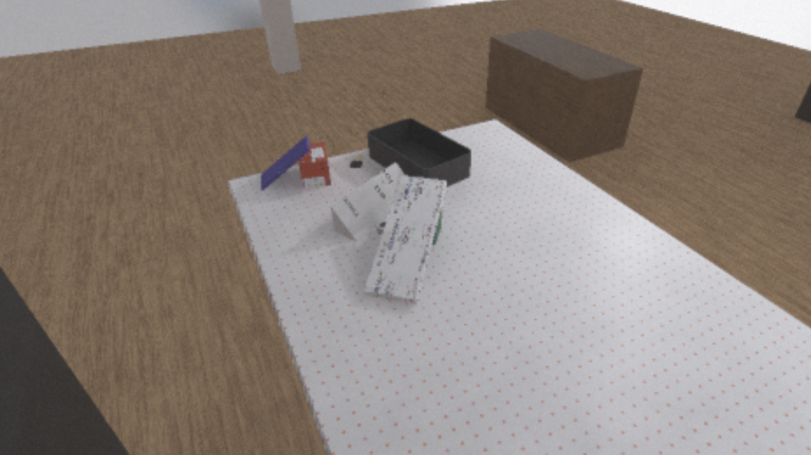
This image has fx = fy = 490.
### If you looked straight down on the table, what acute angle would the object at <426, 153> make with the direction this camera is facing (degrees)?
35°.

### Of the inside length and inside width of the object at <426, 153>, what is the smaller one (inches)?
3.8 inches.

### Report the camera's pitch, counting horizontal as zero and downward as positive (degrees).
36°.

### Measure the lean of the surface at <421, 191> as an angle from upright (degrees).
71°.

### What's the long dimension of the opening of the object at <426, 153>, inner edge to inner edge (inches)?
6.6 inches.

